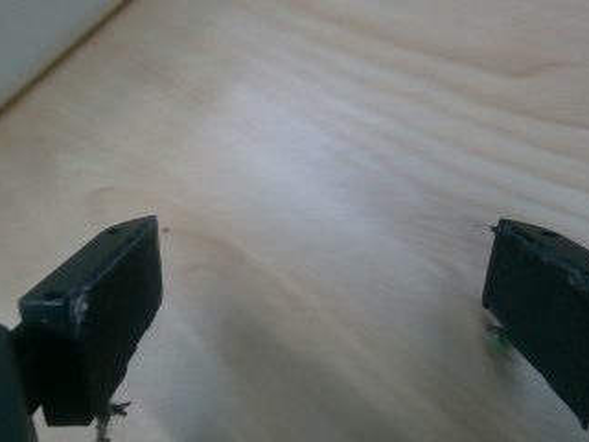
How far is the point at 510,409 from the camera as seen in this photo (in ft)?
0.333

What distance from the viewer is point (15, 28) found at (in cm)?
15.8

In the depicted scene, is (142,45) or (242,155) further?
(142,45)

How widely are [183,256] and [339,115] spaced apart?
3.00 inches

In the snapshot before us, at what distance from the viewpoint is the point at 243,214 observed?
138mm

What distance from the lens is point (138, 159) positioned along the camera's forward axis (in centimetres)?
15.5

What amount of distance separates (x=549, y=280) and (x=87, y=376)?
3.28 inches

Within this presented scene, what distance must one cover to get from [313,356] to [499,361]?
4.9cm

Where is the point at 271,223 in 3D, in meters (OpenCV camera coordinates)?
(-0.008, 0.001, 0.135)

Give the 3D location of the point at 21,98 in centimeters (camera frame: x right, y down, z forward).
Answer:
(-12.5, -5.6, 17.8)

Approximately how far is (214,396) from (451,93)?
12.8cm

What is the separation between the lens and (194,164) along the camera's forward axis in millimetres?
150

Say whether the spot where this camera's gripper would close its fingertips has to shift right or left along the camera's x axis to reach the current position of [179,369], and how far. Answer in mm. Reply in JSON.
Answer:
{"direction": "left", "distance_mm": 40}

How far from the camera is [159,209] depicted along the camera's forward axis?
0.475 feet

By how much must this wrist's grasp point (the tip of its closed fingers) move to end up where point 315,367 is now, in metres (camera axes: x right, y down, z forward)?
(0.000, 0.035, 0.001)

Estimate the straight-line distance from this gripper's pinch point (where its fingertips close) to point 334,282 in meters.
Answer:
0.017

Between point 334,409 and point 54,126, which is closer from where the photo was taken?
point 334,409

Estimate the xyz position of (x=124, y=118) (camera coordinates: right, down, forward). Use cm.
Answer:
(-7.1, -4.3, 16.5)

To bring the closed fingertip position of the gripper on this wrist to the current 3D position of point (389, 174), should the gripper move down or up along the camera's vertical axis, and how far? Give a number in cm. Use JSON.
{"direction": "up", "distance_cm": 2.2}

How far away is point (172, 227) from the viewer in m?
0.141

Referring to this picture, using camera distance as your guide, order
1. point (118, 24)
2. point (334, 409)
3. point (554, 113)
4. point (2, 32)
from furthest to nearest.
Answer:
point (118, 24) > point (2, 32) > point (554, 113) > point (334, 409)

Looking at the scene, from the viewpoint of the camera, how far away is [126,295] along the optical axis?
0.077 metres

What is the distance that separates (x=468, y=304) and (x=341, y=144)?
6.7cm

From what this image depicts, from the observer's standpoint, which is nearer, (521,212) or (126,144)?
(521,212)

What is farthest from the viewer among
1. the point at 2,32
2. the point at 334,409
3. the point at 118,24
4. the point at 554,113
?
the point at 118,24

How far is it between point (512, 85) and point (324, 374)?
4.57 inches

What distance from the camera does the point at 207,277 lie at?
0.131 meters
